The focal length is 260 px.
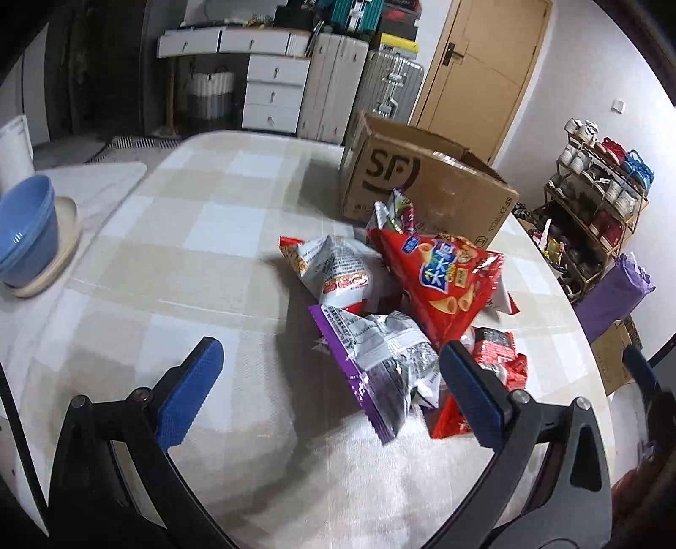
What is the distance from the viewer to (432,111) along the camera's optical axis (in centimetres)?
214.0

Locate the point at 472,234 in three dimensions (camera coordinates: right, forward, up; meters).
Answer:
(0.207, 0.343, 0.046)

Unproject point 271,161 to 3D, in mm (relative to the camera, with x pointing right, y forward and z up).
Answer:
(-113, 435, 188)

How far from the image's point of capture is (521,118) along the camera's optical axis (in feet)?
6.702

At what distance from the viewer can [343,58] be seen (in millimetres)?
1348

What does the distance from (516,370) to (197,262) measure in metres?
0.341

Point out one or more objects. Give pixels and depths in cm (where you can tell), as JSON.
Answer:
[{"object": "purple-edged silver bag", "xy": [380, 358], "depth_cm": 14.2}, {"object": "red chip bag", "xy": [439, 283], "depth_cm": 18.2}, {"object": "shoe rack", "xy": [591, 202]}, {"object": "open cardboard box", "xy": [426, 186], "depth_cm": 30.3}, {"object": "white bag", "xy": [338, 270], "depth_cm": 20.1}]

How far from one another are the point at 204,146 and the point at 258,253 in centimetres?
32.9

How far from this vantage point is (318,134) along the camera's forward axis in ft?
5.848

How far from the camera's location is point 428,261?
0.193 metres

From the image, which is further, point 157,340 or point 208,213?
point 208,213

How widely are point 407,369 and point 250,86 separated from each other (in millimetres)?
2015

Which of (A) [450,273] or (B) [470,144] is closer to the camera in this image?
(A) [450,273]

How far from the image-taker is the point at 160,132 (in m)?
1.594

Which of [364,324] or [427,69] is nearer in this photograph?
[364,324]

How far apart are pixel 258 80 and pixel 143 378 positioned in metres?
1.957

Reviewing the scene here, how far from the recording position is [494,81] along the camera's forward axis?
1.803 metres

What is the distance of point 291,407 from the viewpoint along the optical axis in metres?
0.177
